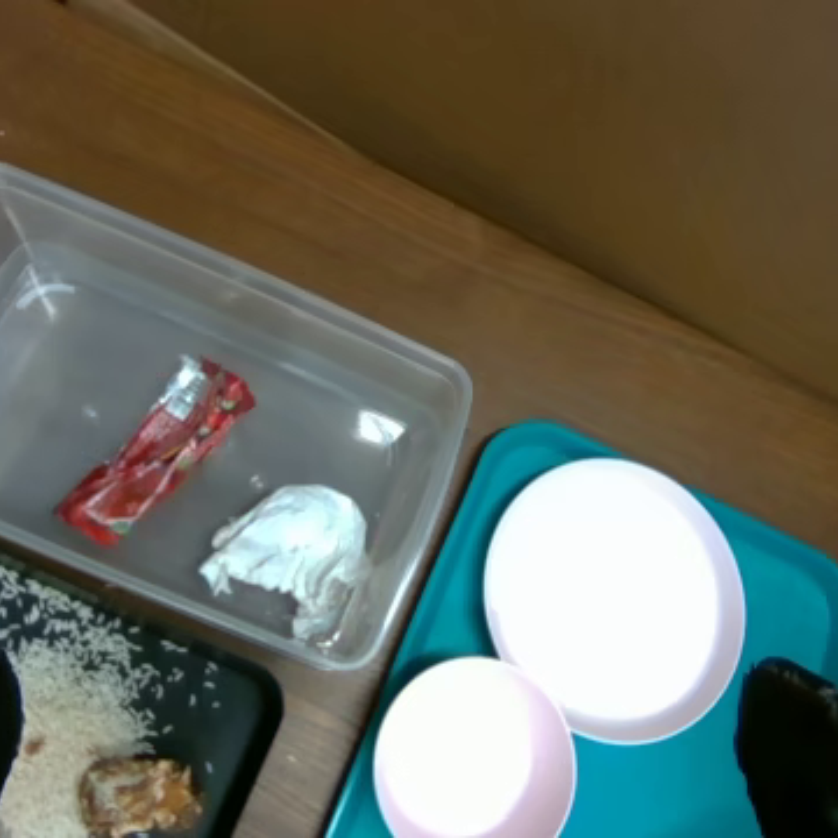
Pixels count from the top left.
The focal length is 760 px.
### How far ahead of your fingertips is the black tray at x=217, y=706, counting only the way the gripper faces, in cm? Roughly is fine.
around 27 centimeters

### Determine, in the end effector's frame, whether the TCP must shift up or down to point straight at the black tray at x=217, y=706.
down

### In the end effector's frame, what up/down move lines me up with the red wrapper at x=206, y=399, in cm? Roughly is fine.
down 13 centimeters

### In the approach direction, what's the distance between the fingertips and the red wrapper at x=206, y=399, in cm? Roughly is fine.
around 37 centimeters

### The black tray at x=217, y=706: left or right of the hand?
left

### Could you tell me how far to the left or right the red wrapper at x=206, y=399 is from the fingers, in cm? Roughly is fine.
left 11 centimeters

